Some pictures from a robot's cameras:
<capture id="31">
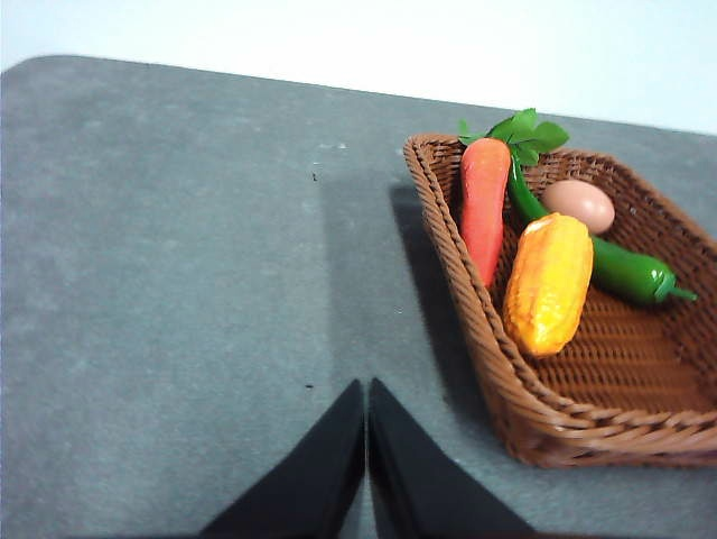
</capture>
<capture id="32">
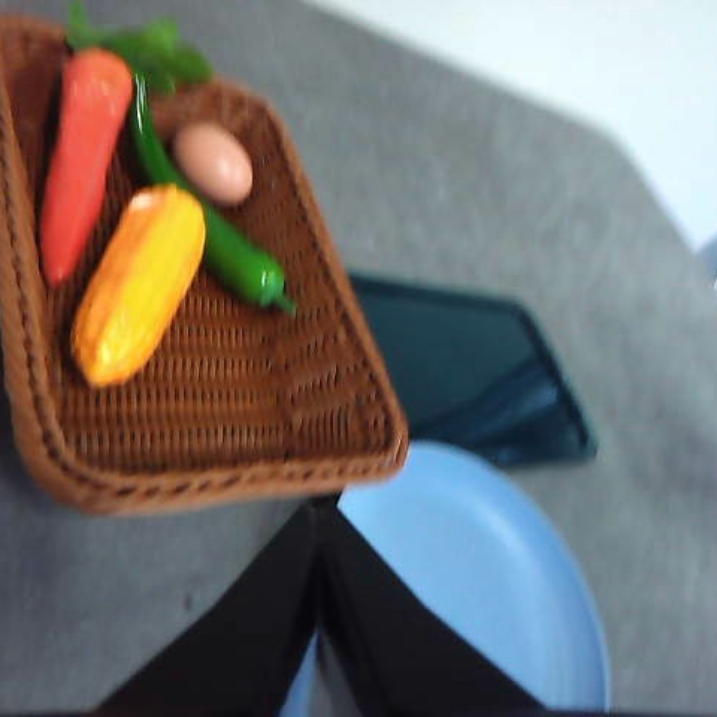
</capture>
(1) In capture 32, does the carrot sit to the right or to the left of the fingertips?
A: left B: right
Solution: A: left
